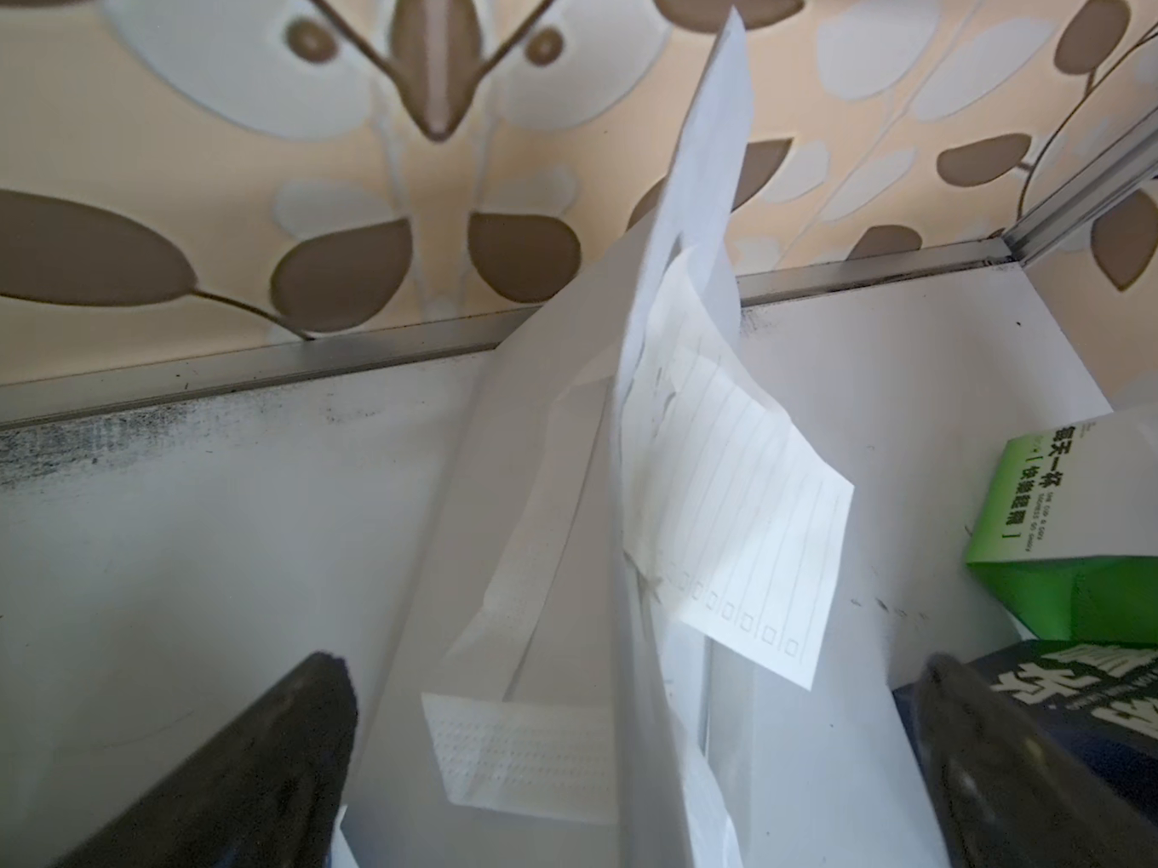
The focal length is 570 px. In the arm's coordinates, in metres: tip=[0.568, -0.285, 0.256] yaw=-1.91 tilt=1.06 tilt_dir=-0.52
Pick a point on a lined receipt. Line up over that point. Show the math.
Lined receipt: at (734, 499)
Going straight down, the gripper lands at: (489, 726)
Error right in the image ≈ 0.048 m
Error up in the image ≈ 0.051 m
Image right, in the arm's axes = (cos(yaw), sin(yaw)) = (cos(-1.91), sin(-1.91)) = (-0.333, -0.943)
Image up, in the arm's axes = (-sin(yaw), cos(yaw)) = (0.943, -0.333)
Move = error right × image right + error up × image up = 0.048 × (-0.333, -0.943) + 0.051 × (0.943, -0.333) = (0.032, -0.062) m
New position = tip + move = (0.568, -0.285) + (0.032, -0.062) = (0.600, -0.347) m
Distance to move = √(0.032² + (-0.062)²) = 0.070 m
Lined up before moving (within 0.02 m)? 0.070 ≥ 0.02, so no
